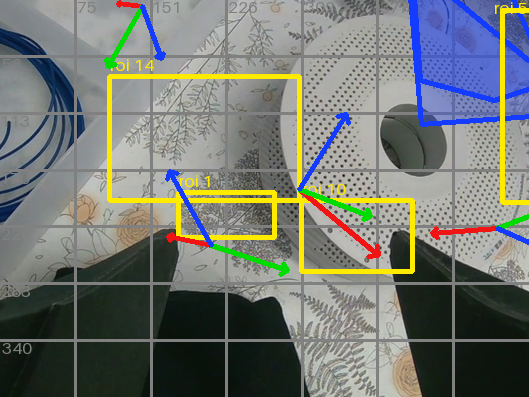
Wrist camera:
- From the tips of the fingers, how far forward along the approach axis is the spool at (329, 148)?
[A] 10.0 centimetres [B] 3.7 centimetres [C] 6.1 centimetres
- A
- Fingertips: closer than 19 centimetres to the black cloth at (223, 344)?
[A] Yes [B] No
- A
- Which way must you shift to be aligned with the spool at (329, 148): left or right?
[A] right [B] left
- A
